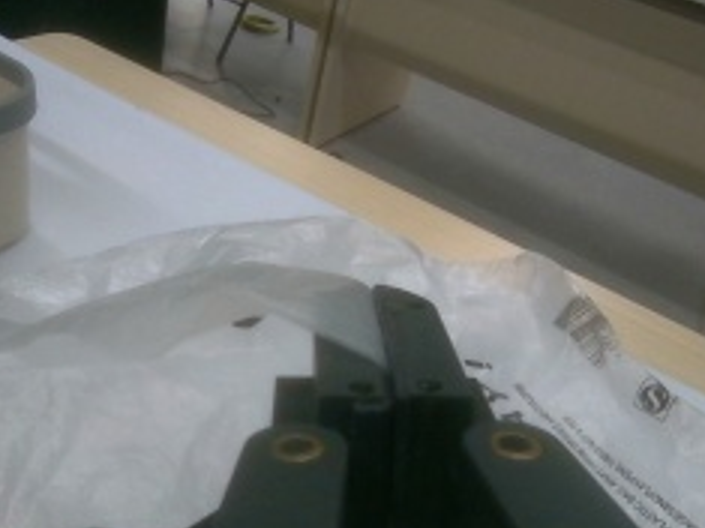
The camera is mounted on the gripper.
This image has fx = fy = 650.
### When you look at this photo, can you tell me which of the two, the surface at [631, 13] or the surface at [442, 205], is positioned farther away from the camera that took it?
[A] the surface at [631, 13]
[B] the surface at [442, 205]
B

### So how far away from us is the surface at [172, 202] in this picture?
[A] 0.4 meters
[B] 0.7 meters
A

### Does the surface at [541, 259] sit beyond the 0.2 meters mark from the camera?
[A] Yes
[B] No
A

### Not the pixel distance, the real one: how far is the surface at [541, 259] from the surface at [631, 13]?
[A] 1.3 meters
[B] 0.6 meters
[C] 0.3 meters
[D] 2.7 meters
A

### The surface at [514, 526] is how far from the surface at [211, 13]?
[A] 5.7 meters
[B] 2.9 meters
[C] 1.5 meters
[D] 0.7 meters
B

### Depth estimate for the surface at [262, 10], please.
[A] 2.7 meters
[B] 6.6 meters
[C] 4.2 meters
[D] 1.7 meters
A

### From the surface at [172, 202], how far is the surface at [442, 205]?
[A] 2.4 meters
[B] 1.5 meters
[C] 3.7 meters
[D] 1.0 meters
B

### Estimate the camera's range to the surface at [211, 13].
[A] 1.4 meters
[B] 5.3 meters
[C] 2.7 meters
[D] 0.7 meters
C

